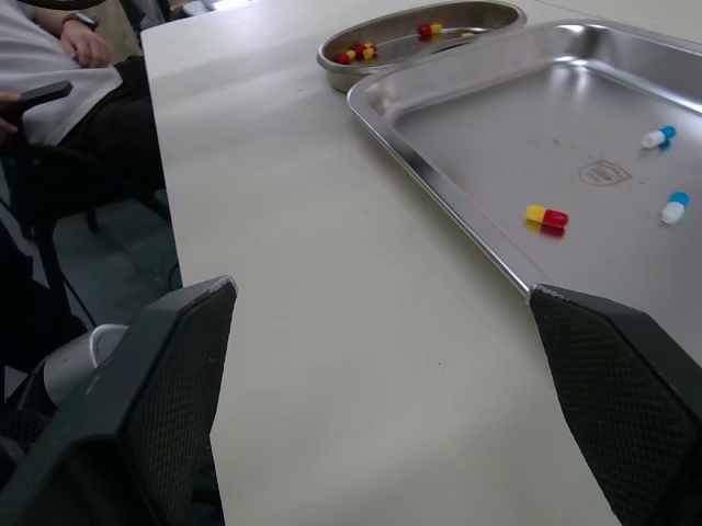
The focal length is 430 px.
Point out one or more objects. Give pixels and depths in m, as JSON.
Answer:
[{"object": "seated person", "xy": [55, 66], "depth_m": 0.929}]

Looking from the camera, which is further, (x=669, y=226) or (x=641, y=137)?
(x=641, y=137)

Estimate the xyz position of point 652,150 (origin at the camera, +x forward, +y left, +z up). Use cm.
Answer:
(23.7, -16.9, 6.6)

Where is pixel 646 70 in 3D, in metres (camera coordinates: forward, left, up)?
(0.285, -0.200, 0.134)

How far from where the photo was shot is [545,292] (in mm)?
96

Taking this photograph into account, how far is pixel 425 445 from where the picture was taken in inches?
5.65

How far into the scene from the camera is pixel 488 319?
17.4cm

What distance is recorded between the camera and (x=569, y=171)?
235 millimetres

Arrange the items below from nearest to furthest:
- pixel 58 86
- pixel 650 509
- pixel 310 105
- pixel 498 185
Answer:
pixel 650 509 → pixel 498 185 → pixel 310 105 → pixel 58 86

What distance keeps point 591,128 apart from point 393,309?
0.601 ft

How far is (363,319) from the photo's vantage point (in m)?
0.183

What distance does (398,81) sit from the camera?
0.299 meters

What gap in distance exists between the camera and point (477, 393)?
15.3 cm

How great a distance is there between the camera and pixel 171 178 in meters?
0.290

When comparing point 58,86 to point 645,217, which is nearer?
point 645,217

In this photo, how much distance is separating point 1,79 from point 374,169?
100.5 cm

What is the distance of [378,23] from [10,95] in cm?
83.6

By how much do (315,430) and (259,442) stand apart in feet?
0.067
